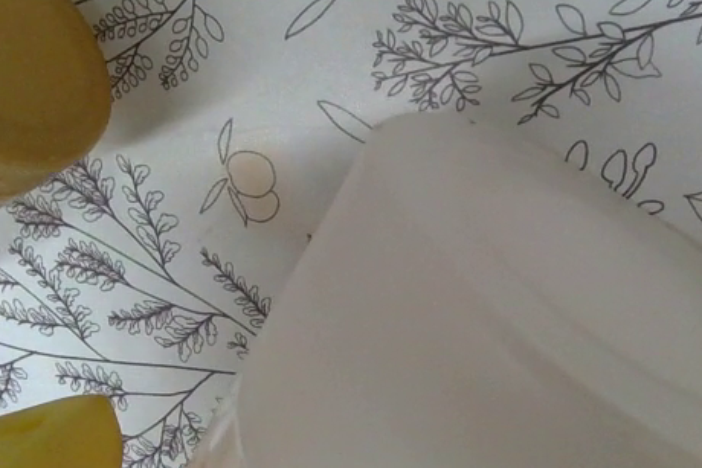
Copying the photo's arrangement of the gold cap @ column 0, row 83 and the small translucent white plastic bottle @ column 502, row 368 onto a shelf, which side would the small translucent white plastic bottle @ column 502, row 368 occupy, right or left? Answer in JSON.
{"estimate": "right"}
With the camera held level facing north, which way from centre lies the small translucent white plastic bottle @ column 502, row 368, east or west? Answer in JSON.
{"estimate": "east"}
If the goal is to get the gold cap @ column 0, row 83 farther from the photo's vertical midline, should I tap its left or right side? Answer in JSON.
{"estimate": "right"}
